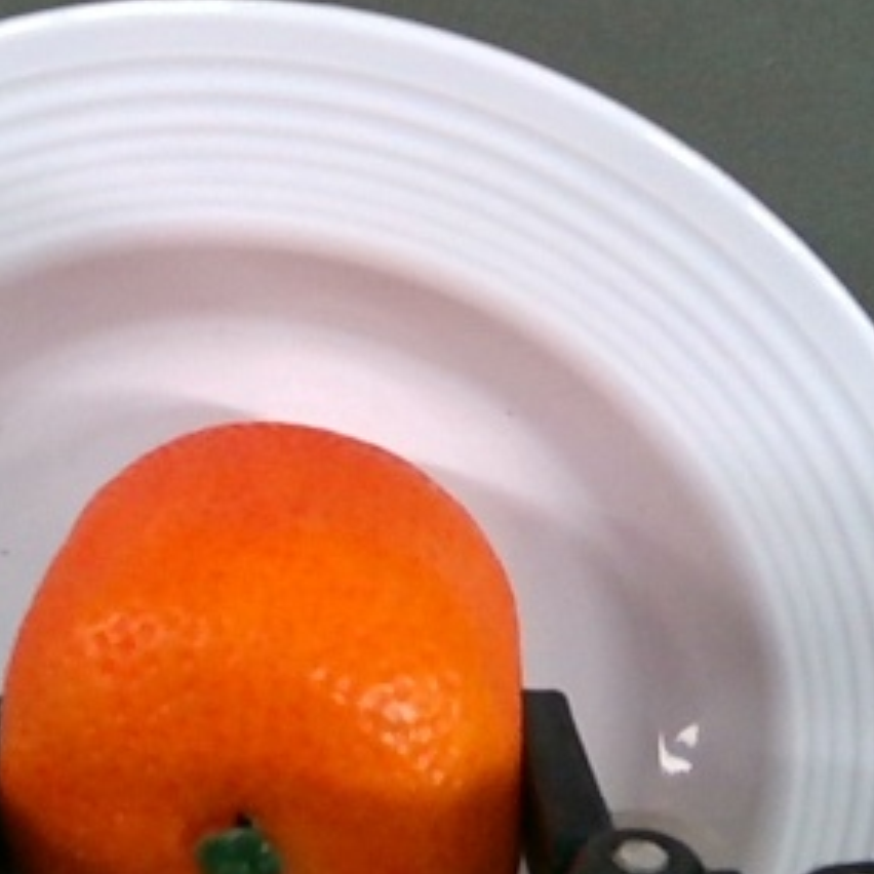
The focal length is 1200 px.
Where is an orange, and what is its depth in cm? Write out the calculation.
Position in the image: (263, 697)
Edge pixels: (1, 727), (518, 727)
Apparent size = 518 - 1 = 517 px
Actual size: about 6.0 cm
Distance = focal length * actual size / apparent size = 1200 * 6.0 / 517 = 13.9 cm
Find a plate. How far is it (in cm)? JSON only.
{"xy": [44, 244], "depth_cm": 16.3}
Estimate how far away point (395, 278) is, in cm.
16.5
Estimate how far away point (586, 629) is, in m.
0.183
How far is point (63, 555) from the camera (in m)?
0.148
